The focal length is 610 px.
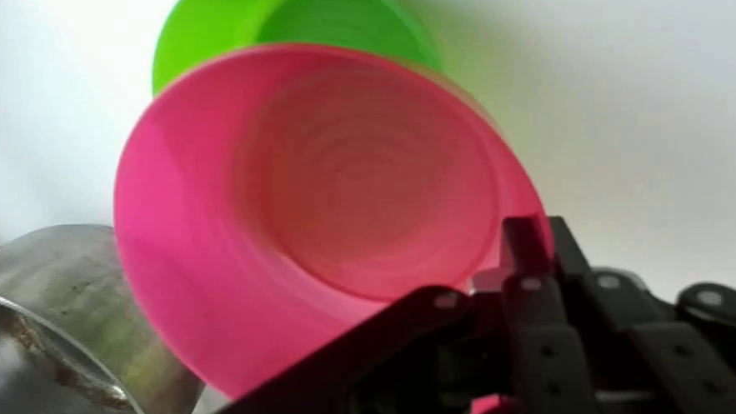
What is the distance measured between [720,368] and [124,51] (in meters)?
0.280

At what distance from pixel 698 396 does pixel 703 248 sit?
19.7 cm

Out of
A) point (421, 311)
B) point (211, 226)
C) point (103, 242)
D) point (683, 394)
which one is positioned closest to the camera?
point (683, 394)

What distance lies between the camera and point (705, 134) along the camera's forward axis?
232mm

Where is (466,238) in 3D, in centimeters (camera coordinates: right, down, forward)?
(3.2, 1.0, 20.0)

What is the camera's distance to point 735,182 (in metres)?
0.237

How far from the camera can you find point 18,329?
0.390m

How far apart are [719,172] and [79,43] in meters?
0.291

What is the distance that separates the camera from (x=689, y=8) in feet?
0.698

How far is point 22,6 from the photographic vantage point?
0.298 metres

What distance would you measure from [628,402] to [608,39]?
6.75 inches

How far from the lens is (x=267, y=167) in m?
0.204

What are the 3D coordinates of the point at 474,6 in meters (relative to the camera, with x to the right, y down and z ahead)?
(0.042, -0.079, 0.236)

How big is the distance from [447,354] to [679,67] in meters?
0.169

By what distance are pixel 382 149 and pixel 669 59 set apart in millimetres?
121

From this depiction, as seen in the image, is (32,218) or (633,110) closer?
(633,110)

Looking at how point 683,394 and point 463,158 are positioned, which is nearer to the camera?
point 683,394

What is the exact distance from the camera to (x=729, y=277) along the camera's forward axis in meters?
0.257

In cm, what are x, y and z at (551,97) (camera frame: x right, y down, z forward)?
(7.5, -4.5, 24.4)

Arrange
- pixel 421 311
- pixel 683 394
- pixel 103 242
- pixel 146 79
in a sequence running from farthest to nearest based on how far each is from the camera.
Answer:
pixel 103 242
pixel 146 79
pixel 421 311
pixel 683 394

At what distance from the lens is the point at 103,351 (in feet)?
0.927

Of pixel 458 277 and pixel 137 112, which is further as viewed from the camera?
pixel 137 112

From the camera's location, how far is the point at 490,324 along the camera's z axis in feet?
0.401
